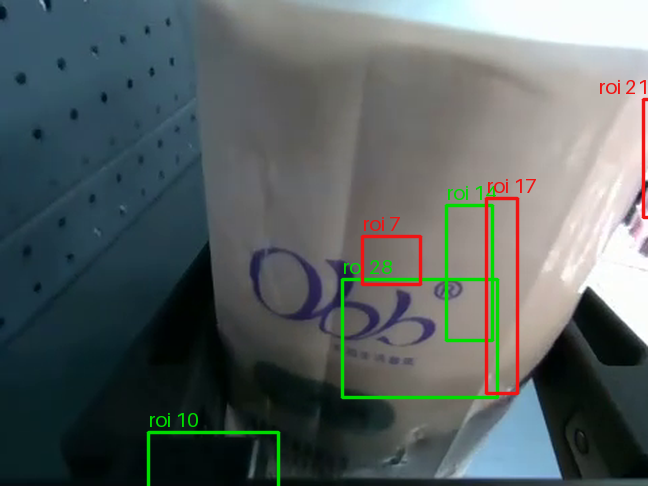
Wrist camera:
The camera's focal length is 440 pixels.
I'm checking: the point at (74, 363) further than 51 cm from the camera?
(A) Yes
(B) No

(B)

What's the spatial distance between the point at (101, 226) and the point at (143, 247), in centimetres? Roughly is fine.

3 cm

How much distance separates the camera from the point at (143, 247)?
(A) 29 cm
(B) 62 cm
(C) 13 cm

(A)

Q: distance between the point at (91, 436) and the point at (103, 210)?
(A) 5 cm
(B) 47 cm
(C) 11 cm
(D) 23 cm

(D)

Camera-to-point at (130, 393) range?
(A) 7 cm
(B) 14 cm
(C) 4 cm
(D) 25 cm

(A)

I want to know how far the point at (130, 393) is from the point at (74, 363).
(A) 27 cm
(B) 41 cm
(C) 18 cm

(C)

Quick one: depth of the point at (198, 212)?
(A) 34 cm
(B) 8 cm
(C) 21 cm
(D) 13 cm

(A)

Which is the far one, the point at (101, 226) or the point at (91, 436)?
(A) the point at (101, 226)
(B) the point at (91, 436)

(A)

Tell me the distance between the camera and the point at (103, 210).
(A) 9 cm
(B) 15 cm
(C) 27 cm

(C)

